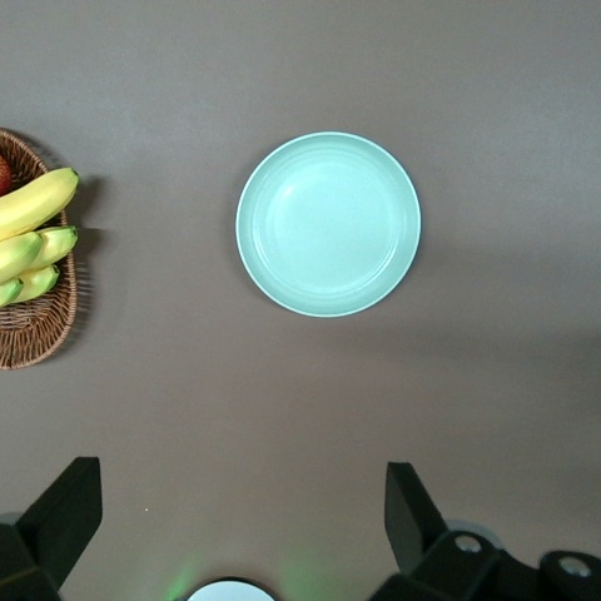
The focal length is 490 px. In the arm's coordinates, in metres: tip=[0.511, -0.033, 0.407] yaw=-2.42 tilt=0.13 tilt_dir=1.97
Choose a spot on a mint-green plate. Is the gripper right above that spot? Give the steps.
Mint-green plate: at (327, 212)
Going straight down, the gripper lands at: (279, 286)
Offset right in the image ≈ 0.054 m
Offset up in the image ≈ 0.083 m
Image right, in the arm's axes = (cos(yaw), sin(yaw)) = (cos(-2.42), sin(-2.42)) = (-0.751, -0.661)
Image up, in the arm's axes = (-sin(yaw), cos(yaw)) = (0.661, -0.751)
Move = offset right × image right + offset up × image up = 0.054 × (-0.751, -0.661) + 0.083 × (0.661, -0.751) = (0.014, -0.098) m
Target = tip + move = (0.511, -0.033) + (0.014, -0.098) = (0.525, -0.131) m
Distance to move = √(0.014² + (-0.098)²) = 0.099 m
Lined up (within 0.02 m)? 0.099 ≥ 0.02, so no
